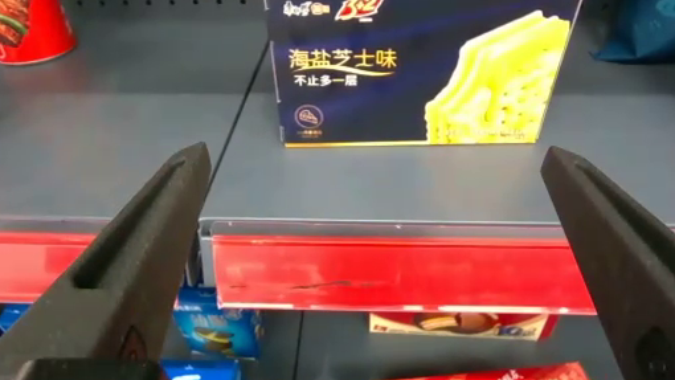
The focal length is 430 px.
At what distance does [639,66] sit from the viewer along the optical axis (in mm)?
356

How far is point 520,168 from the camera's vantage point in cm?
26.1

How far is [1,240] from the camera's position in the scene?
237 mm

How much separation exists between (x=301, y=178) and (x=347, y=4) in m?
0.102

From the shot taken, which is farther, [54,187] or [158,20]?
[158,20]

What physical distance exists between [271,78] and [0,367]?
0.319 m

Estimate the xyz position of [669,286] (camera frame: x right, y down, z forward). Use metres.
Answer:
(0.059, 0.017, 0.075)

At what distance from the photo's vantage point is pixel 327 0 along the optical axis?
22.6 centimetres

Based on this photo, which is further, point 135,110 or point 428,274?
point 135,110

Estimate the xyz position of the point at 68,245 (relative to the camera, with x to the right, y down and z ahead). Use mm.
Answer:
(-145, 30, 236)

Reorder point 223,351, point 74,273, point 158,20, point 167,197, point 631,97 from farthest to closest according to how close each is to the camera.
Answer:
point 223,351
point 158,20
point 631,97
point 167,197
point 74,273

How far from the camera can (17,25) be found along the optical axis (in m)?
0.355

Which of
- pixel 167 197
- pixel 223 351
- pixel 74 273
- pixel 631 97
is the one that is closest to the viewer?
pixel 74 273

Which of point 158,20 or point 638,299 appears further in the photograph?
point 158,20

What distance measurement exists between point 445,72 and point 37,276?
0.257 meters

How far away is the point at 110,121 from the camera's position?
313 mm

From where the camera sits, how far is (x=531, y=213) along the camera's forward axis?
0.759 ft

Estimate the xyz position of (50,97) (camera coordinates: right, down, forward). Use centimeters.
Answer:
(-22.5, -7.3, 34.0)

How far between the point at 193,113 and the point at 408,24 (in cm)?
17.2

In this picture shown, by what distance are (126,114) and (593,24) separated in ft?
1.480

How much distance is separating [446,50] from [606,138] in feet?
0.430

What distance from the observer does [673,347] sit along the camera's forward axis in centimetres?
7.2

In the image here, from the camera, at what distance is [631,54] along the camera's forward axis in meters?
0.352
